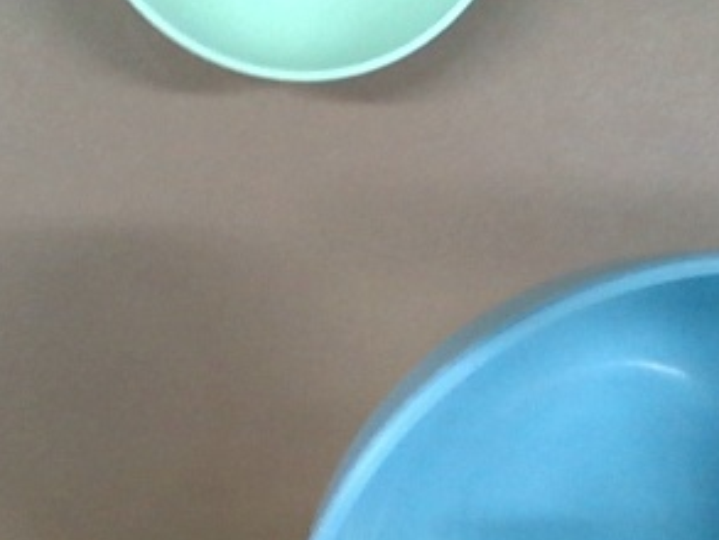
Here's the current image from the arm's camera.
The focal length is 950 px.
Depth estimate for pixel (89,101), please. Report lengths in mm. That's 340 mm.
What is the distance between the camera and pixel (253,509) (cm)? About 36.5 cm.
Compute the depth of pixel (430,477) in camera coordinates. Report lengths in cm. 18.7 cm from the camera.
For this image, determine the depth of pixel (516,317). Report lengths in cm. Depth: 14.2 cm.
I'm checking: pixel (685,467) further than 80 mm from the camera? Yes.
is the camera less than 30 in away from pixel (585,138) Yes.
